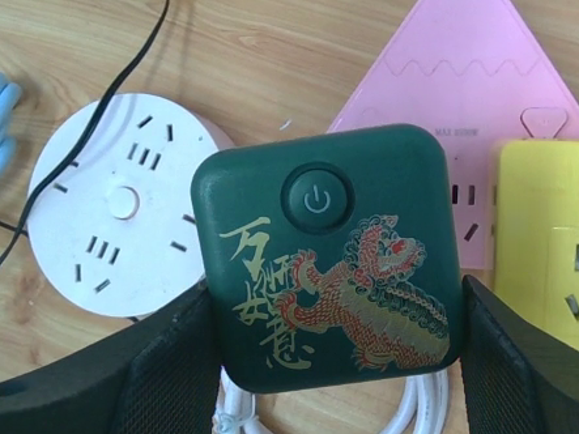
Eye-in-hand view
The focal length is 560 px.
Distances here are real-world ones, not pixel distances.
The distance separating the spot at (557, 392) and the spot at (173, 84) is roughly 25.6 cm.
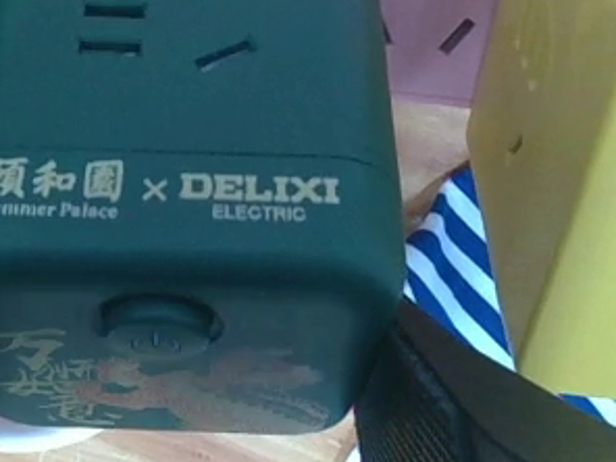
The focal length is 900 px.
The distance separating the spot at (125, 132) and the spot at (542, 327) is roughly 5.9 cm.
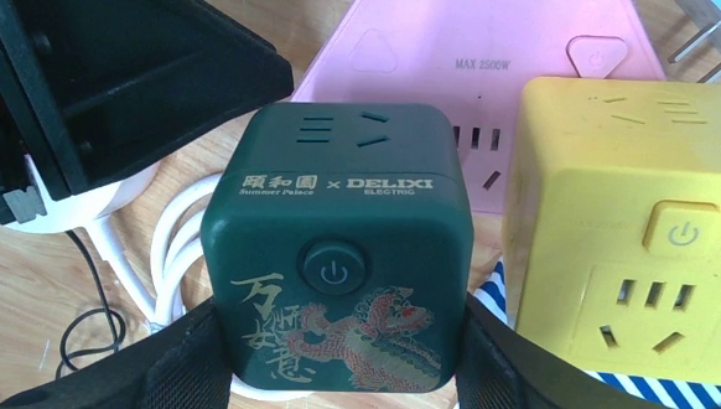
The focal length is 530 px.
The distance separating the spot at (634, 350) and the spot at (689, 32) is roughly 12.1 cm.
